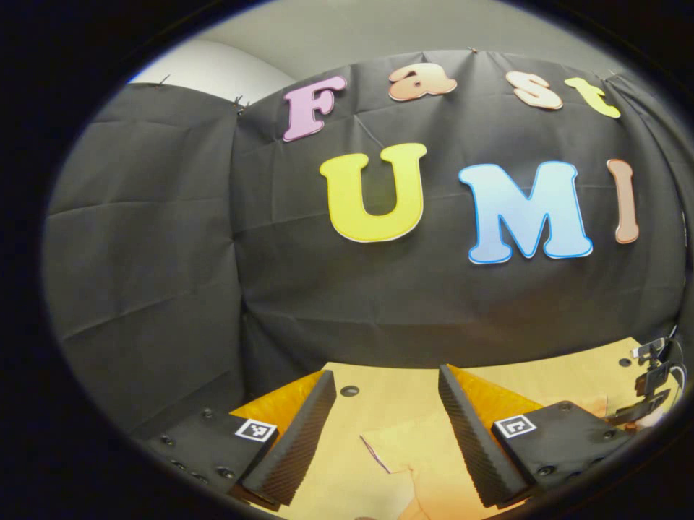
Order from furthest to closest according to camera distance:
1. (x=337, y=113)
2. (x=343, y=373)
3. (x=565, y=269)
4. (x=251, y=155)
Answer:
1. (x=251, y=155)
2. (x=337, y=113)
3. (x=343, y=373)
4. (x=565, y=269)

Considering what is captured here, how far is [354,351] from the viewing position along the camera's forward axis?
2.563 ft

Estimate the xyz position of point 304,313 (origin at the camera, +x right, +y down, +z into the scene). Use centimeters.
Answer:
(-16.9, 23.1, 86.9)

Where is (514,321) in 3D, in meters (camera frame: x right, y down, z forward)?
(0.494, 0.214, 0.538)

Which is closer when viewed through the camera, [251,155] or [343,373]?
[343,373]

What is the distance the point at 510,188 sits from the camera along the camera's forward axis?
55.4 cm

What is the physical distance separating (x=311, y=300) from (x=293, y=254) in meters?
0.219

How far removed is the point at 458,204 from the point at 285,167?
2.524 feet

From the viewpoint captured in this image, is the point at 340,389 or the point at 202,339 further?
the point at 202,339

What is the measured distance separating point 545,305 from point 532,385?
28.2cm

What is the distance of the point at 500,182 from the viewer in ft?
1.866

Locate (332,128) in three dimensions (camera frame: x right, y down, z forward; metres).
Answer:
(-0.093, -0.673, 0.890)

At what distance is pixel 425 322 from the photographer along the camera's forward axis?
0.669 meters

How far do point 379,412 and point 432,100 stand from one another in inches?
50.27

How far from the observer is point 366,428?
436 mm

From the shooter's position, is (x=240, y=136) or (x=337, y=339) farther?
(x=240, y=136)

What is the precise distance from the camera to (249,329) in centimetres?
102.4

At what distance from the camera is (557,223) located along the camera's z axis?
47.6 centimetres

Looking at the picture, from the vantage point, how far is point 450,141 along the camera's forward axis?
2.189 ft

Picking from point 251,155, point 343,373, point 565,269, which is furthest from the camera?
point 251,155

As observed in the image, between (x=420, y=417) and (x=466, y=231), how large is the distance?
2.047ft

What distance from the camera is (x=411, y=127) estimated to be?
746mm

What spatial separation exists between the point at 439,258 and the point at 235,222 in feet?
3.189
